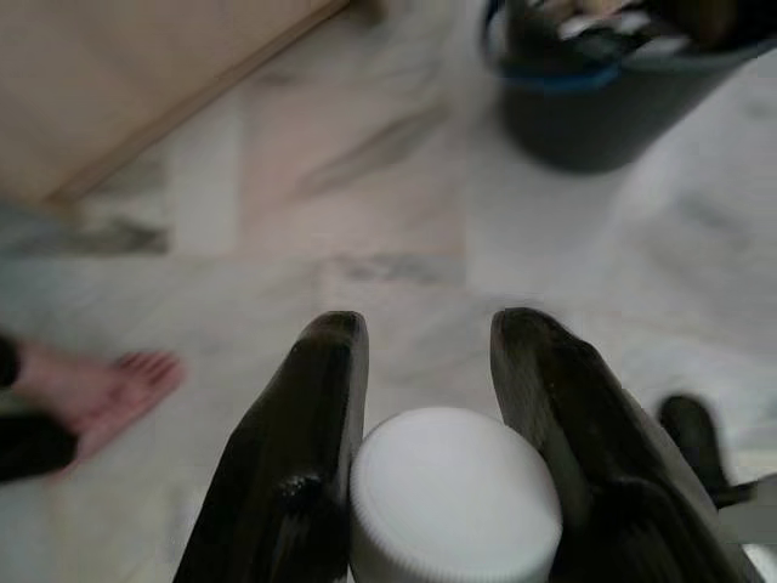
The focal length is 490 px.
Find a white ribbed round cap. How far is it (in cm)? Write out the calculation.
Pixel: (455, 498)
Edges: (351, 494), (556, 494)
Apparent span = 556 - 351 = 205 px
Actual span ≈ 2.6 cm
Depth = focal length × actual span / apparent span = 490 × 2.6 / 205 = 6.2 cm
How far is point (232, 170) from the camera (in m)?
0.79
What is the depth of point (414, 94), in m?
0.80
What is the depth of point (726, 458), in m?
0.57
